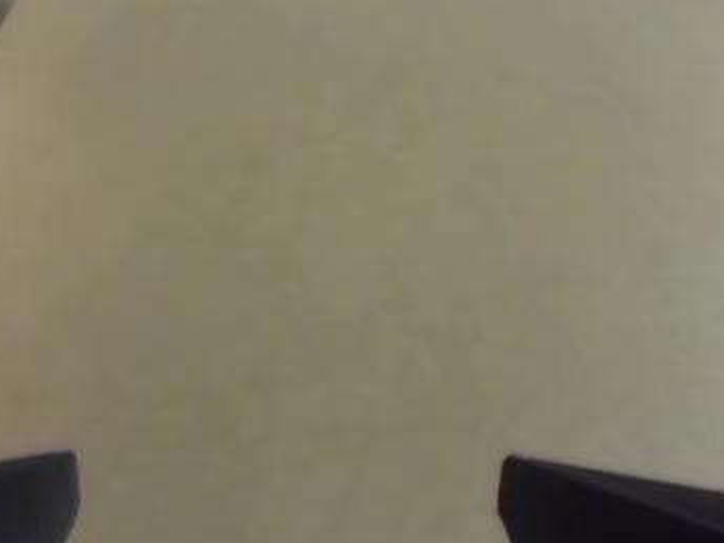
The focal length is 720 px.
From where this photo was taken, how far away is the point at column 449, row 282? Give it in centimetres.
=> 29.1 cm
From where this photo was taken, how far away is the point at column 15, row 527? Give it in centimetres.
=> 8.1 cm
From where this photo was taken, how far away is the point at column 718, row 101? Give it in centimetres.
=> 36.4 cm
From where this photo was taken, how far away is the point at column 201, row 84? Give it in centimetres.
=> 34.2 cm
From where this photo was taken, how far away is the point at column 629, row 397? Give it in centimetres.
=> 27.0 cm
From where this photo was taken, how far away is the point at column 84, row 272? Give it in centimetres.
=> 28.4 cm
